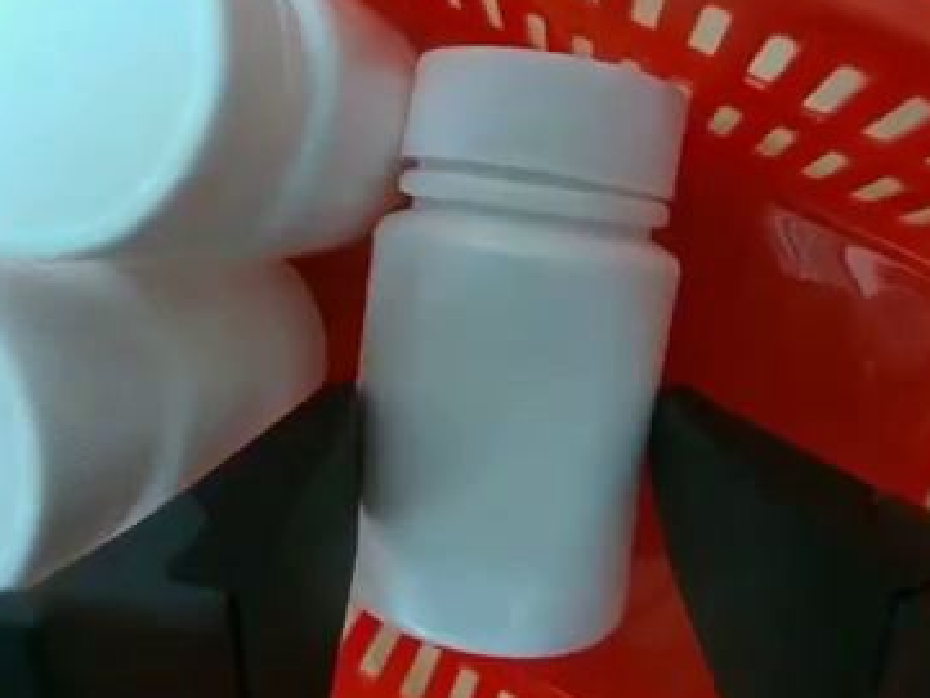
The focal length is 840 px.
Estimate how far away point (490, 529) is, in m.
0.096
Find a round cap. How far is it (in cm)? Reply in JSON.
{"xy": [565, 117], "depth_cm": 9.4}
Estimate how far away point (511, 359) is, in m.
0.094
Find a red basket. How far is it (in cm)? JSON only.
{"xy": [864, 328], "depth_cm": 14.4}
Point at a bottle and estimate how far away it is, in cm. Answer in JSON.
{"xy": [524, 279], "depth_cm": 9.3}
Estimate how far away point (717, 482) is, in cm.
8.5
